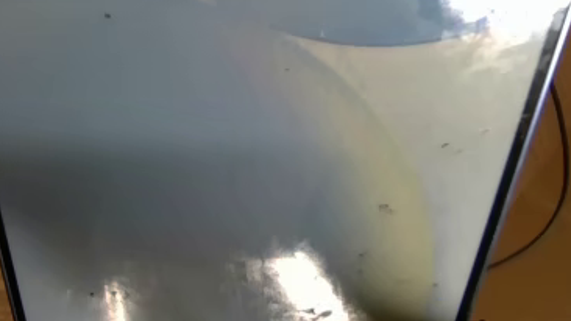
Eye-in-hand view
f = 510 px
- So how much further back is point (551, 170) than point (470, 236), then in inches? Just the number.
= 30.8
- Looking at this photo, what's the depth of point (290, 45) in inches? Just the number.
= 2.5
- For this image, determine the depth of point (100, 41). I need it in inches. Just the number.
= 2.3
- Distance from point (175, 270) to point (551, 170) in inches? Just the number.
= 35.3
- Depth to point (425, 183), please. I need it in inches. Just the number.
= 2.9
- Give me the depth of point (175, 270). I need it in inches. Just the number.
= 2.9
